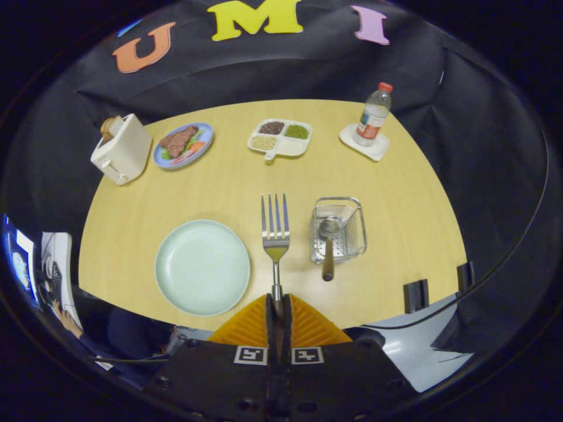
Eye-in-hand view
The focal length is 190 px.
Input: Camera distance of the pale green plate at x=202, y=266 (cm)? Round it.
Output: About 33 centimeters
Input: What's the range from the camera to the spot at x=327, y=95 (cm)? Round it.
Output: About 71 centimeters
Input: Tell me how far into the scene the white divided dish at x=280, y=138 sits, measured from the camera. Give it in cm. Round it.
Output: About 48 centimeters
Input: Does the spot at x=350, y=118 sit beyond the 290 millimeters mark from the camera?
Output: Yep
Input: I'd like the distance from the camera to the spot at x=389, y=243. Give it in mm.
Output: About 335 millimeters
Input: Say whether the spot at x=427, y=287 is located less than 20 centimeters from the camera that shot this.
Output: Nope
